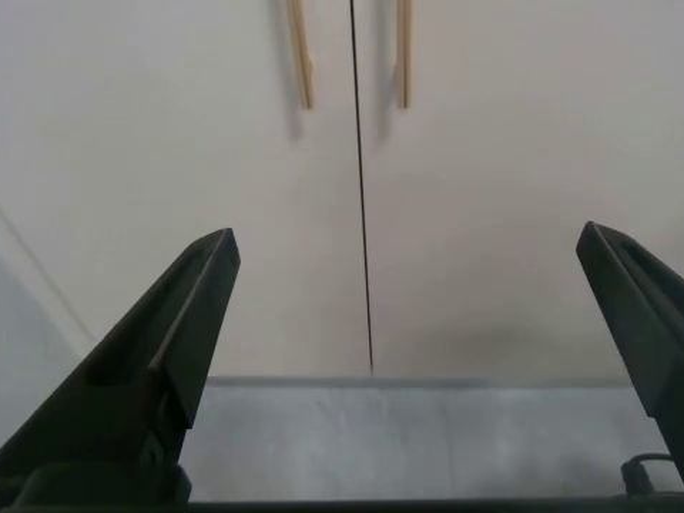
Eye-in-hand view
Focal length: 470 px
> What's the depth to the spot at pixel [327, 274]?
59.2 cm.
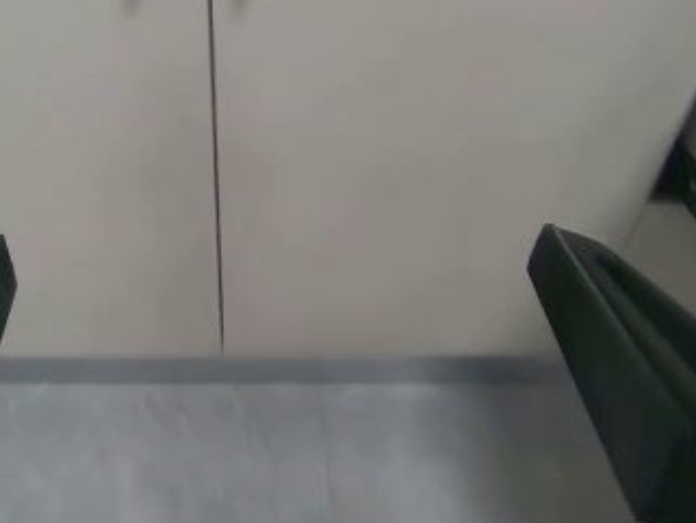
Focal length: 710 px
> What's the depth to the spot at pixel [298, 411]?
96.7 cm.
